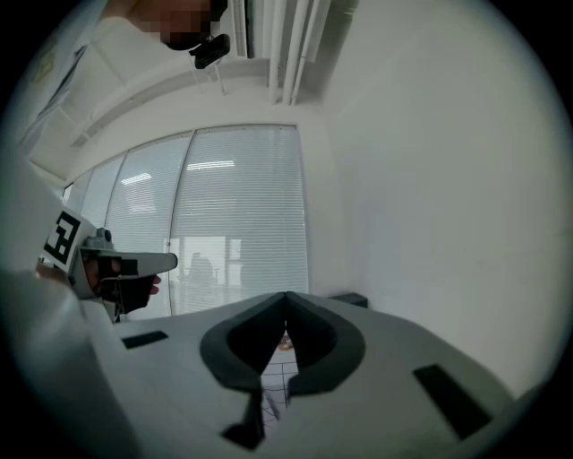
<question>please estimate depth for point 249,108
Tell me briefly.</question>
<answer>Somewhere near 1154 mm.</answer>
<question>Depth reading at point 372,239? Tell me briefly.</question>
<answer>About 673 mm.</answer>
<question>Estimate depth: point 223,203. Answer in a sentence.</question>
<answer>The camera is 956 mm from point 223,203.</answer>
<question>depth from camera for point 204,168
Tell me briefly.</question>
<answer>Approximately 991 mm.</answer>
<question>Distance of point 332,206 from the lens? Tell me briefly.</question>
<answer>Close to 1005 mm.</answer>
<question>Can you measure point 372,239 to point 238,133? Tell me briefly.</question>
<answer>Approximately 1406 mm.</answer>
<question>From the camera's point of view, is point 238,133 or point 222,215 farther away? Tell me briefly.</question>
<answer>Point 238,133, I'd say.</answer>
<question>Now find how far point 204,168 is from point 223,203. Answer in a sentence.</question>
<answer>It's about 390 mm.</answer>
